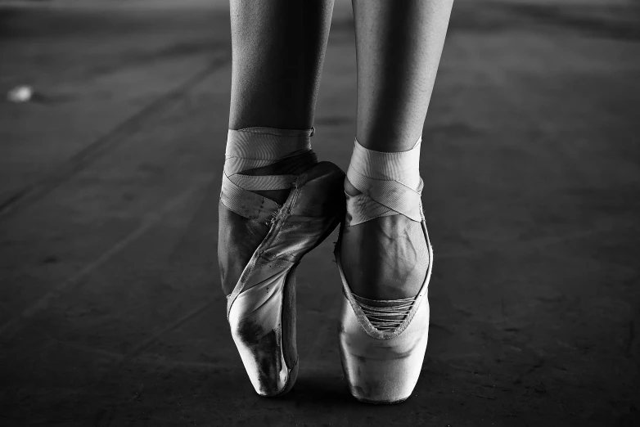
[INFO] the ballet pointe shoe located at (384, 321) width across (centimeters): 7.3
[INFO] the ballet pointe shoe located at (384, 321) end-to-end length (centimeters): 21.0
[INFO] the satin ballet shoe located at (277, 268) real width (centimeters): 7.5
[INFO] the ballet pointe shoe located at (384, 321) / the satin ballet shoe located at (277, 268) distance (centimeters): 10.3
